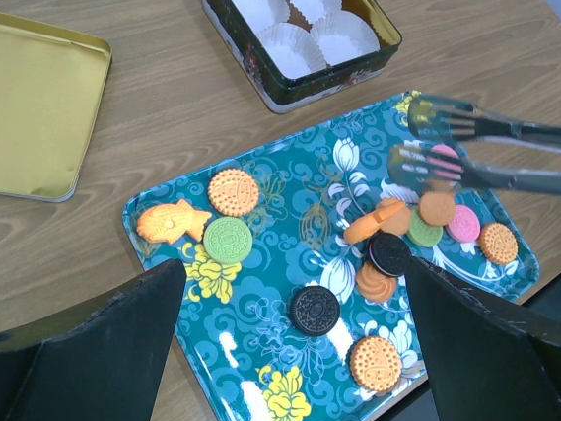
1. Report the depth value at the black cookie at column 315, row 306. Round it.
About 0.34 m.
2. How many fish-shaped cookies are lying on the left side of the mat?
One.
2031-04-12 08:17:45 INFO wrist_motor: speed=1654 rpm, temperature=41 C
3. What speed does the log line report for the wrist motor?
1654 rpm.
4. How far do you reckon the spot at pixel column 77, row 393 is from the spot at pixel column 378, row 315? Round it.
About 0.32 m.
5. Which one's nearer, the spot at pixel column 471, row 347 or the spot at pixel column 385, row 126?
The spot at pixel column 471, row 347.
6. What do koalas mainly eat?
Koalas mainly eat eucalyptus leaves.
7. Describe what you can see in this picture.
Toy-like cookies in various colours are scattered on a teal floral mat on a wooden surface, with a pale gold tray, a tin holding white paper cups, and a pair of tongs around them.
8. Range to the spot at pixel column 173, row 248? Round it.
About 0.34 m.
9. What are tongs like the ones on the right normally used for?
They are used for gripping and picking up food without touching it by hand.
